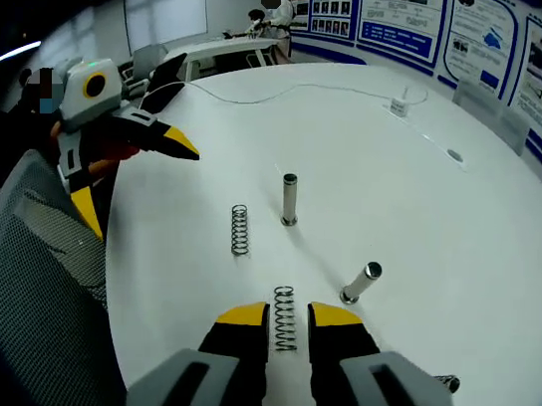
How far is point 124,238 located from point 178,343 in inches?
5.45

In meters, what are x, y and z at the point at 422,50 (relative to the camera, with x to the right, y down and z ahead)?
(1.500, -1.598, 1.281)

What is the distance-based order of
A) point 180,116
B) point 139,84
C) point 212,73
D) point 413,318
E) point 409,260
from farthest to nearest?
1. point 212,73
2. point 139,84
3. point 180,116
4. point 409,260
5. point 413,318

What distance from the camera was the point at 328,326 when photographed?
0.252 feet

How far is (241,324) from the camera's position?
0.272 feet

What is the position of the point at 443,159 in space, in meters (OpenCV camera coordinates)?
(0.317, -0.083, 0.285)

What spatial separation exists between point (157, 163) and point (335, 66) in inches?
31.48

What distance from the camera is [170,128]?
0.201m

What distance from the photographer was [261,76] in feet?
1.893

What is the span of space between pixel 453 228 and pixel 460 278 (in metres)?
0.071

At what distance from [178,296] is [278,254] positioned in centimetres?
10.0

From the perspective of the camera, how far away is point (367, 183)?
0.245m

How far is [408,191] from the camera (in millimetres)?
233

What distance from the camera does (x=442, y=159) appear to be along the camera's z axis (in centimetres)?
28.4

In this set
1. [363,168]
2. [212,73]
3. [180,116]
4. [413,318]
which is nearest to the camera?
[413,318]

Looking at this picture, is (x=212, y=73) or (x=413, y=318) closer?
(x=413, y=318)

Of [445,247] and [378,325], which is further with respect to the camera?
[445,247]

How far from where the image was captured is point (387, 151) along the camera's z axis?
0.291m

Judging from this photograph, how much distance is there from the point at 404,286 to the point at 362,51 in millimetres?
3018

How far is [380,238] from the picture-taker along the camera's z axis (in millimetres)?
191

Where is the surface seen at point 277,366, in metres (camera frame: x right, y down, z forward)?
(0.002, 0.122, 0.122)

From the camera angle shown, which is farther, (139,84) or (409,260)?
(139,84)

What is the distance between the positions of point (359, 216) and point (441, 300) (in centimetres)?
13.0
